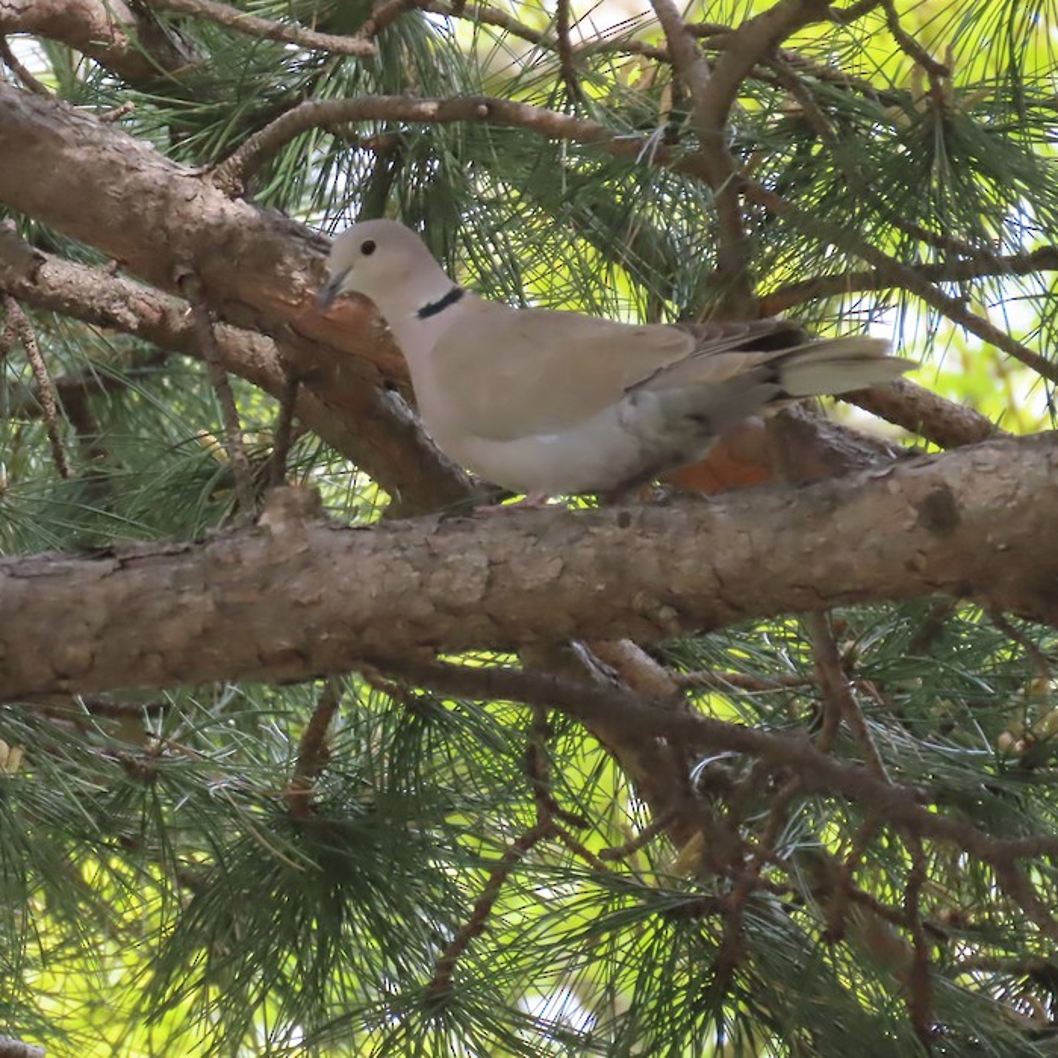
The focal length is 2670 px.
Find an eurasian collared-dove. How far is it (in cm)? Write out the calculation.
Location: (578, 374)
Edge pixels: (317, 303), (905, 368)
Apparent size = √((905 − 317)² + (368 − 303)²) = 592 px
Actual size ≈ 29.0 cm
Distance from the camera = focal length × actual size / apparent size = 2670 × 29.0 / 592 = 130.8 cm
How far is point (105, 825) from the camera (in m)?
1.534
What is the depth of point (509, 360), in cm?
132.4
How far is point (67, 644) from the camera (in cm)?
122.0
